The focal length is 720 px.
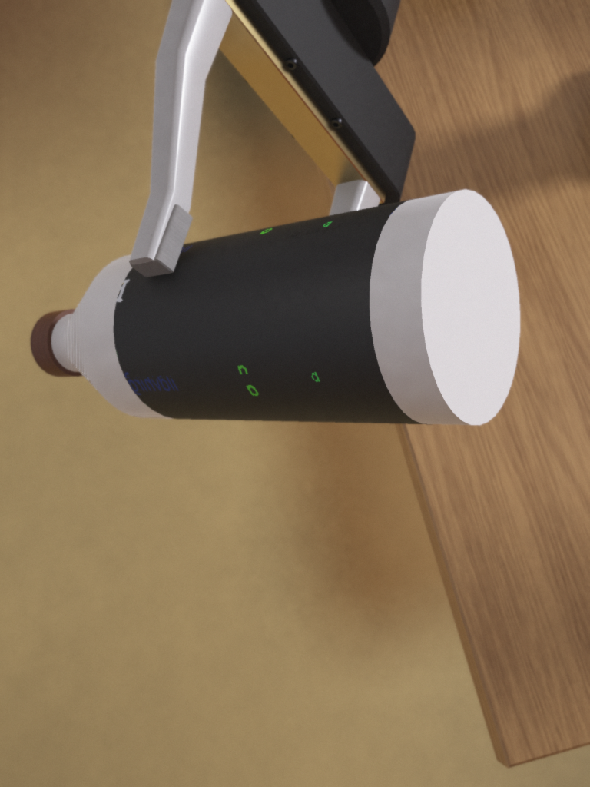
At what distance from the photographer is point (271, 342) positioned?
0.209 metres

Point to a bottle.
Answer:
[308,322]

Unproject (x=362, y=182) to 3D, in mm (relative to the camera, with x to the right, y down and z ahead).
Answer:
(31, -96, 329)

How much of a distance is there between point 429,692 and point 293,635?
0.869 ft

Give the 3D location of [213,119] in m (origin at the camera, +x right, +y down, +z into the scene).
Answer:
(-0.189, -0.632, 1.659)

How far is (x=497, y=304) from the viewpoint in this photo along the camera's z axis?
0.215 meters

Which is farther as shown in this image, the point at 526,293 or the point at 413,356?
the point at 526,293

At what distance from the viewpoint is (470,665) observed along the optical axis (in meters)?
0.493

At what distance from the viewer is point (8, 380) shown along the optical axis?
147.2 centimetres

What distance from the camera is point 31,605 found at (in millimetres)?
1342

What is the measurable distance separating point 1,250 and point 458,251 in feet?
5.082

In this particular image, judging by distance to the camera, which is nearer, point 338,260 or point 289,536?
point 338,260

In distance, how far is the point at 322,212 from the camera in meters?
1.588

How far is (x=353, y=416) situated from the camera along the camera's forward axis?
214mm

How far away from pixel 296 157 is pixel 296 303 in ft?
4.972

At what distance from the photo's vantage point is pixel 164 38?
25.0 centimetres

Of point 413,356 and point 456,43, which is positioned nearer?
point 413,356

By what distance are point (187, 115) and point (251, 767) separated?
1.266 m
